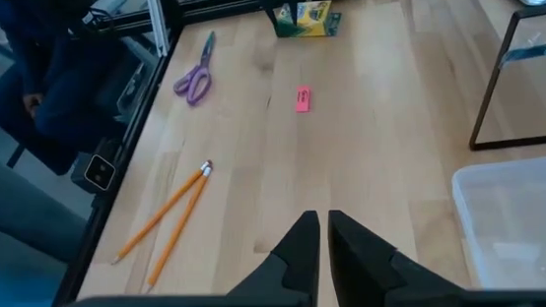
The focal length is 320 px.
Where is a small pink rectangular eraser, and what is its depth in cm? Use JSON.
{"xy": [302, 107], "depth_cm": 50.2}
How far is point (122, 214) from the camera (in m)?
0.463
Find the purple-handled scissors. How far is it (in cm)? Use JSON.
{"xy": [185, 87], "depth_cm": 58.7}
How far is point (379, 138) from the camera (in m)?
0.441
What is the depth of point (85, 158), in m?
0.461
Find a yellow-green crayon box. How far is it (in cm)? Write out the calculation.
Pixel: (317, 21)
Opposite edges: (277, 19), (339, 17)
Size in pixels = √((339 − 277)² + (19 − 17)²) = 62 px
Real size ≈ 11.9 cm
Depth = focal length × real size ÷ size in pixels = 320 × 11.9 ÷ 62 = 61.4 cm
